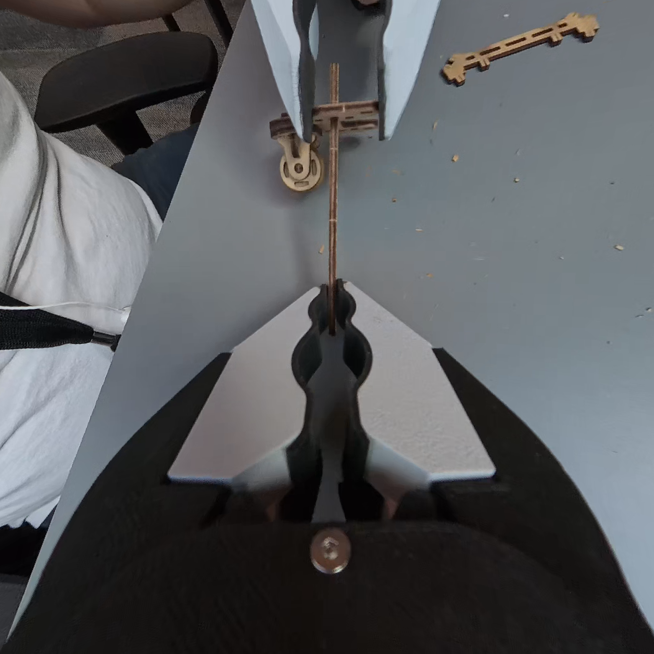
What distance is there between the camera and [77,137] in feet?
4.06

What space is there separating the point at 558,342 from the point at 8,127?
1.095 feet

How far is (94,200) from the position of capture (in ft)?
0.85

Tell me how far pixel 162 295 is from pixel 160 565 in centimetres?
14.7

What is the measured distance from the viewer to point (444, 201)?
0.16 meters

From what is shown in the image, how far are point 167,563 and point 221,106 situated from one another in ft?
0.74

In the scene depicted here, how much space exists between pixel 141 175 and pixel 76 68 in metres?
0.19

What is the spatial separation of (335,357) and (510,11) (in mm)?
210

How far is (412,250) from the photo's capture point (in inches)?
6.05

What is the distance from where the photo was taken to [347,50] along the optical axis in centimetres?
19.0

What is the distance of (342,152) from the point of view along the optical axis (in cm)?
17.4

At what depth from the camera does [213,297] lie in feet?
0.55

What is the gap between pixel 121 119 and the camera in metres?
0.43

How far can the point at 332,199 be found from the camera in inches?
5.35

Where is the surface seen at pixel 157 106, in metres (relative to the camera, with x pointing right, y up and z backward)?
(-0.618, 0.814, -1.228)

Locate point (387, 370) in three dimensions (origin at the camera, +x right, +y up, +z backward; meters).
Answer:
(0.016, -0.011, -0.089)

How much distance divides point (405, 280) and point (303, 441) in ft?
0.33

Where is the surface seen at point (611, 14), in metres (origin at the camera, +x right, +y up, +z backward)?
(0.145, 0.159, -0.161)
